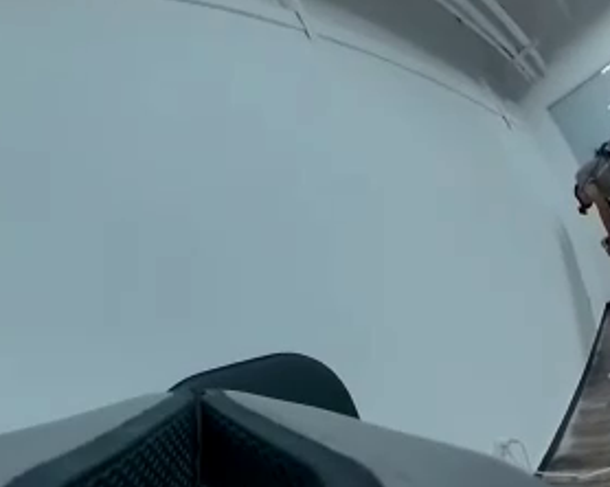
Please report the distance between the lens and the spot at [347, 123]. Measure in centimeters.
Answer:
109.6 cm
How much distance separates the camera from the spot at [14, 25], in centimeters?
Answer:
48.8 cm
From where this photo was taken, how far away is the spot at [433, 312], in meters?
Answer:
1.001 m
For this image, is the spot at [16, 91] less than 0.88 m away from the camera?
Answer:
yes
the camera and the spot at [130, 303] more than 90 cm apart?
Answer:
no
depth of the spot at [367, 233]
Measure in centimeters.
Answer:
93.7 cm
